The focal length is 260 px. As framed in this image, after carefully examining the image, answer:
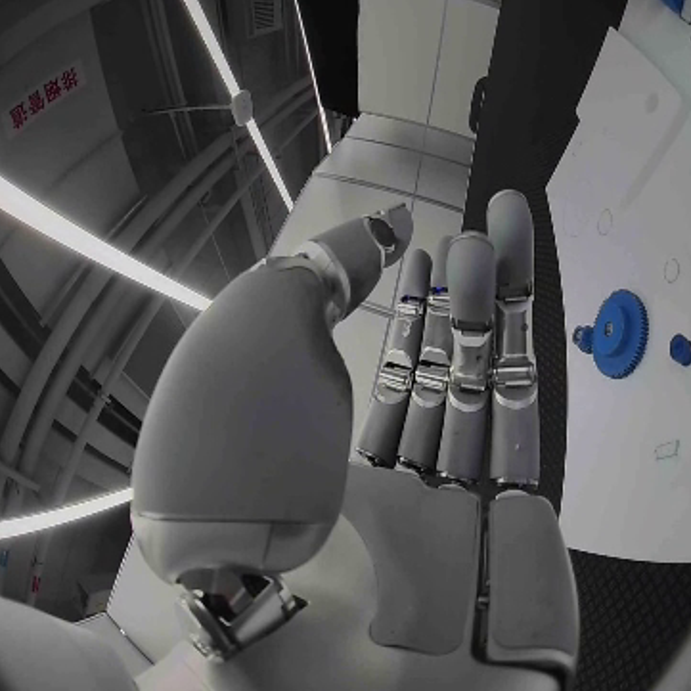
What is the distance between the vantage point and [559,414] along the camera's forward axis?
0.739 ft

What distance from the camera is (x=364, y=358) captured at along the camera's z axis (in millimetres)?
1174

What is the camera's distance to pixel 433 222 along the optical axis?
5.460 ft

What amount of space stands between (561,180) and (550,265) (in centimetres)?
10.2

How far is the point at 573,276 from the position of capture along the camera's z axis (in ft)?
0.756

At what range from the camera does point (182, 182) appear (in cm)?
178.8

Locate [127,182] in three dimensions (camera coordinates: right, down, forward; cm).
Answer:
(-196.0, -110.8, 162.7)

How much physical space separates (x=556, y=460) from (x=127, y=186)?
9.389 feet

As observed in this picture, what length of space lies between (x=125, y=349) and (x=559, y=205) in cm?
239.6

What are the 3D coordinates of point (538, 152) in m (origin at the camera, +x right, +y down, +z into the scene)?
(0.357, -0.275, 0.341)

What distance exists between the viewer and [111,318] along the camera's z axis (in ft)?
5.141

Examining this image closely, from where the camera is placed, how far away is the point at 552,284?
279mm

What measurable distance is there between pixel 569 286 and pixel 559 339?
0.174 feet

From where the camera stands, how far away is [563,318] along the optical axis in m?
0.245

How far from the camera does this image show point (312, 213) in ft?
5.879

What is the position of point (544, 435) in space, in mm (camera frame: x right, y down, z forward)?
(231, 89, 246)
